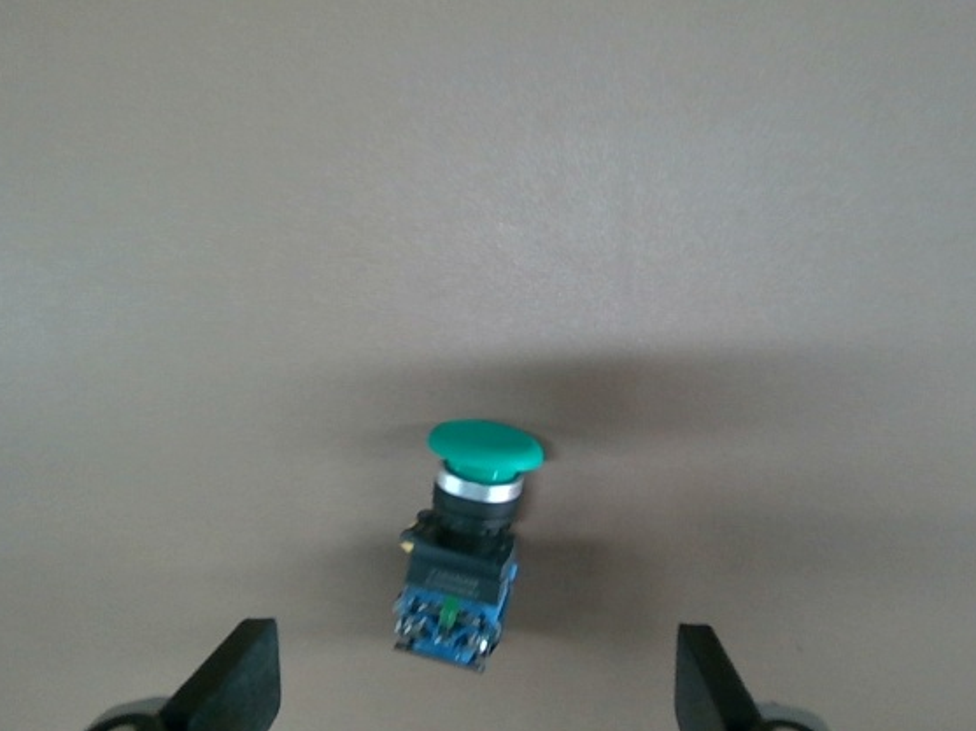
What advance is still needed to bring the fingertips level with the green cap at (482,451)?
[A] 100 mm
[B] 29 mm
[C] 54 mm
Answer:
[C]
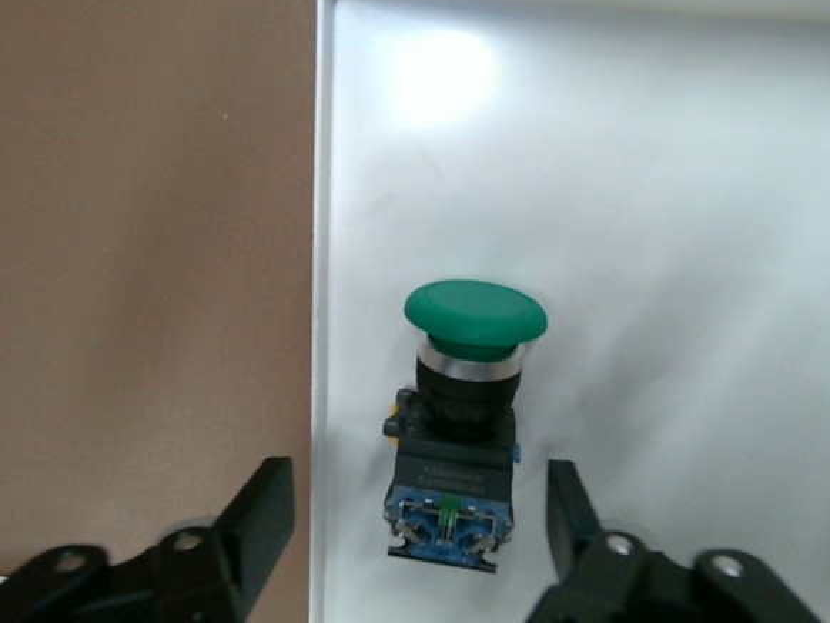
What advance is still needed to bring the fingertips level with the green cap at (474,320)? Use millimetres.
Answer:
14 mm
